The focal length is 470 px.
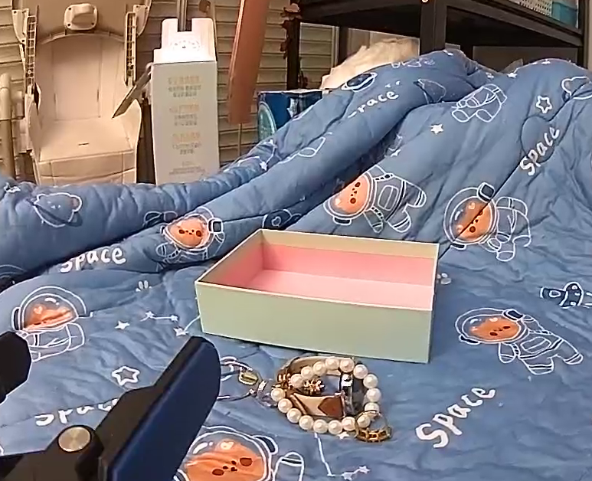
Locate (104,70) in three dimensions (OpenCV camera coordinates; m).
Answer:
(-0.663, -0.535, 1.409)

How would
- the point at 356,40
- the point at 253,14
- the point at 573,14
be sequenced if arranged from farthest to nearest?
the point at 356,40 > the point at 573,14 > the point at 253,14

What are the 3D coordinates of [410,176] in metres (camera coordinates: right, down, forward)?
(0.128, -0.072, 0.517)

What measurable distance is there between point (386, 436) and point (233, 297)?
172 millimetres

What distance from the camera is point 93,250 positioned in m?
0.492

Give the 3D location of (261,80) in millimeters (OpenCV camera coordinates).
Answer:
(-158, -640, 1847)

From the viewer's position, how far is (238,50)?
91.4 centimetres

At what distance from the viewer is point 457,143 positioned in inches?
20.03

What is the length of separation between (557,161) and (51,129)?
1.387 meters

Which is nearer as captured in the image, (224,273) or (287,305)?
(287,305)

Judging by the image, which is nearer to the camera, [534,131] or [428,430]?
[428,430]

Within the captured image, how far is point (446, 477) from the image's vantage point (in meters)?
0.236

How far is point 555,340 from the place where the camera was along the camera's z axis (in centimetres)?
35.1

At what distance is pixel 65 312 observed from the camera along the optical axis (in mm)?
407

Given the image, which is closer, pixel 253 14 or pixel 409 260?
pixel 409 260

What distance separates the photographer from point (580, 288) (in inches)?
17.11

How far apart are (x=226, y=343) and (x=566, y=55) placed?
1425 mm

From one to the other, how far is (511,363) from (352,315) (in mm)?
132

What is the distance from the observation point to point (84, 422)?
0.911 feet

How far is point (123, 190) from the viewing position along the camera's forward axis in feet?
1.723

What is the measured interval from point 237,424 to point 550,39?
1.306 metres

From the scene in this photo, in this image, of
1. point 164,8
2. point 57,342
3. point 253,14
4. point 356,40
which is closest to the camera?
point 57,342

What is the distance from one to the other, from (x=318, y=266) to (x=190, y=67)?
0.435 metres
